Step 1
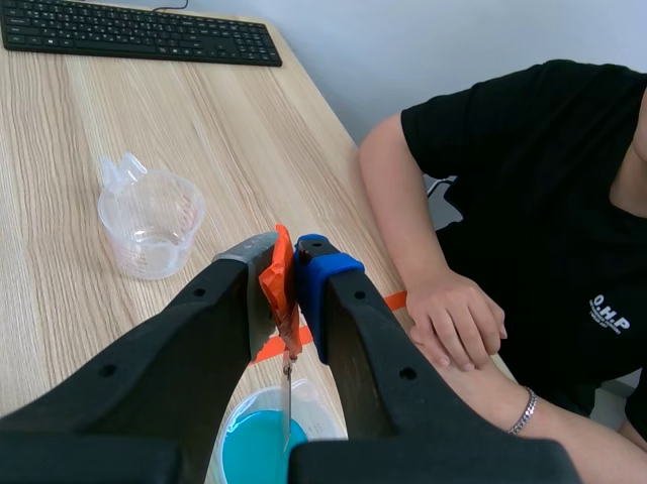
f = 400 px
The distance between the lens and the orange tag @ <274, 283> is 107 mm.
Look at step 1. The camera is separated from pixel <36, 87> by 515 mm.
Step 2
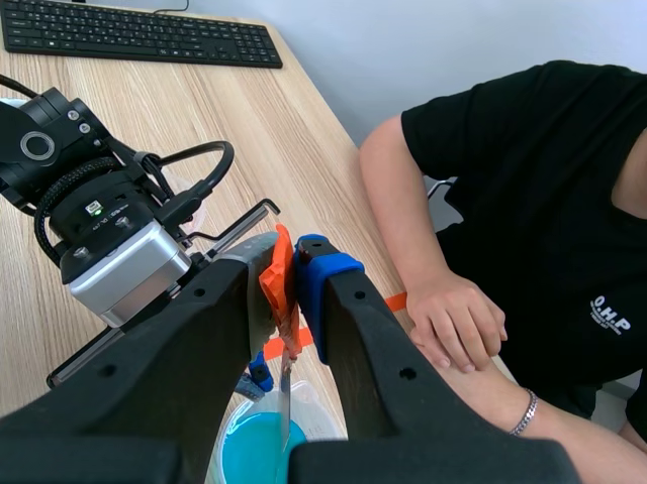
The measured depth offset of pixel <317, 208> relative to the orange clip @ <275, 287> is 459 mm.
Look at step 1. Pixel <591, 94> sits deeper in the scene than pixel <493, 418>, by 67 mm.
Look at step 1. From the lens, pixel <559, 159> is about 507 mm away.
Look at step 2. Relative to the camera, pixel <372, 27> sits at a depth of 784 mm.
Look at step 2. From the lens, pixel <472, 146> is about 556 mm away.
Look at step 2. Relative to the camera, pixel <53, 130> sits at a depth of 222 mm.
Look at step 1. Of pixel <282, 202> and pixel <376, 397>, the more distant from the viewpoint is pixel <282, 202>.
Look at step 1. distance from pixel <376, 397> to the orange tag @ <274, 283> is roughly 51 mm
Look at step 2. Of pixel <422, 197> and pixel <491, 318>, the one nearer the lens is pixel <491, 318>.
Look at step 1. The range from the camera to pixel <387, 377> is 65 mm.
